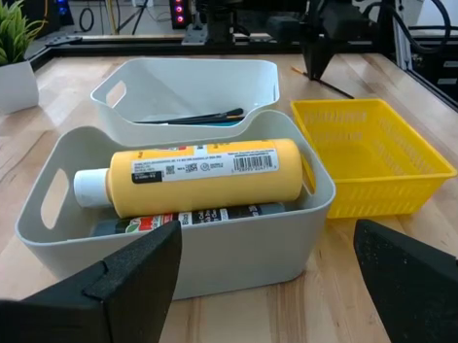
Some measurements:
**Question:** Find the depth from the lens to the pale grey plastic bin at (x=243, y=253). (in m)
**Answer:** Roughly 0.204 m.

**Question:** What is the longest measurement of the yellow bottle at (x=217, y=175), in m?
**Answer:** Roughly 0.164 m.

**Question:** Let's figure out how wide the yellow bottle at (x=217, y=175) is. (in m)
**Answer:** Roughly 0.046 m.

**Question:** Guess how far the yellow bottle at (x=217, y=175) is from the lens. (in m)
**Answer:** Roughly 0.220 m.

